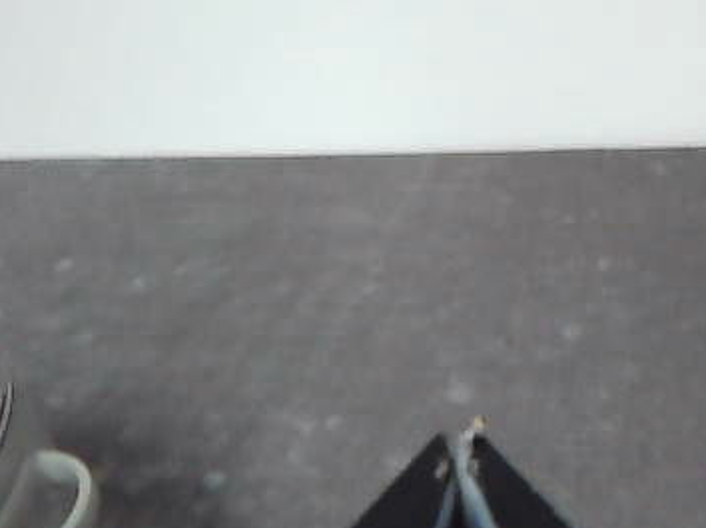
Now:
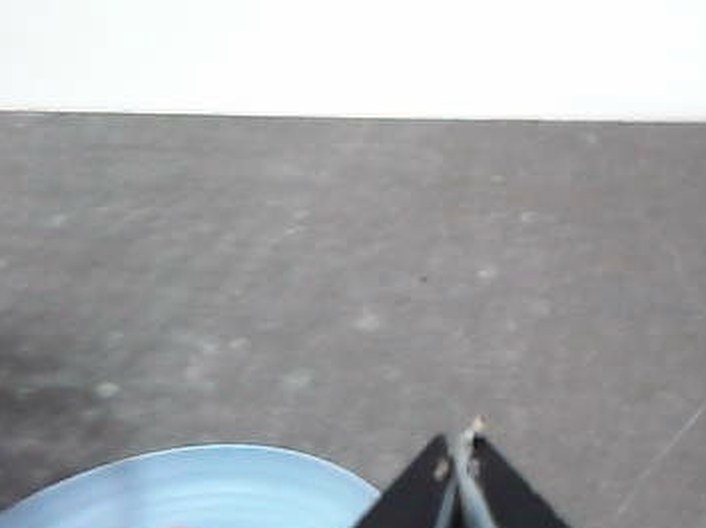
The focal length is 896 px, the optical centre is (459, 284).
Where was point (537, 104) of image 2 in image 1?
[600, 132]
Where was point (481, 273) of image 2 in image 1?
[566, 333]
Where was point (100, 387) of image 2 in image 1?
[208, 477]
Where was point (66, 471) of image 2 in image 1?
out of view
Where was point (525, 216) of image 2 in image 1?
[603, 263]
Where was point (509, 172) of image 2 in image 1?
[580, 211]
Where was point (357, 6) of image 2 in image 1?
[415, 44]
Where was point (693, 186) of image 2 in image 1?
out of view
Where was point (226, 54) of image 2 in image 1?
[284, 96]
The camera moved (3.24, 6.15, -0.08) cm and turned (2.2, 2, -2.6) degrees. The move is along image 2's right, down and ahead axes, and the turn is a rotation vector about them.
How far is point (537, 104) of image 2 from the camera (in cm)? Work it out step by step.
Match in image 1: (600, 132)
Lens distortion: small
Without the rotation = (600, 132) rotated by (-2.2, -2, 2.6) degrees = (573, 174)
Parallax in y = 174 - 104 = 70 px
Pixels from centre = 174 - 284 = -110 px
Depth = (focal length × move down - pixels from centre × move ahead) / parallax = (896 × 6.15 - (-110) × (-0.08)) / 70 = (5510.4 - 8.8) / 70 = 5501.6 / 70 = 78.6 cm
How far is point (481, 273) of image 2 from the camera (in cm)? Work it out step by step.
Match in image 1: (566, 333)
Lens distortion: small
Without the rotation = (566, 333) rotated by (-2.2, -2, 2.6) degrees = (532, 371)
Parallax in y = 371 - 273 = 98 px
Pixels from centre = 371 - 284 = 87 px
Depth = (focal length × move down - pixels from centre × move ahead) / parallax = (896 × 6.15 - 87 × (-0.08)) / 98 = (5510.4 - (-6.96)) / 98 = 5517.36 / 98 = 56.3 cm
